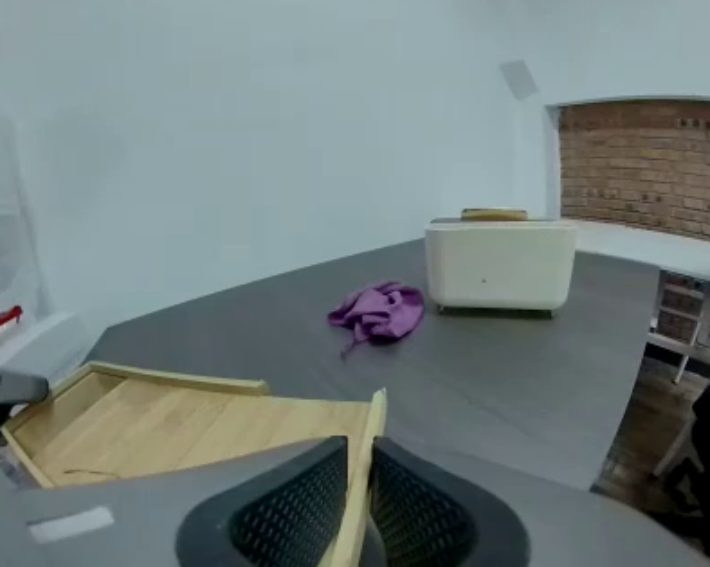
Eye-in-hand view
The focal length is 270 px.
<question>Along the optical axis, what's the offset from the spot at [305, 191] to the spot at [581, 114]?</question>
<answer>roughly 14.5 inches</answer>
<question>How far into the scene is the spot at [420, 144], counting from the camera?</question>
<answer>roughly 39.2 inches</answer>
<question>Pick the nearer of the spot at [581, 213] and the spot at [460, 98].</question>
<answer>the spot at [460, 98]</answer>
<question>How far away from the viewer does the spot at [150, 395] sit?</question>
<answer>roughly 6.5 inches</answer>
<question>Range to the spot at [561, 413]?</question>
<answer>roughly 7.1 inches</answer>
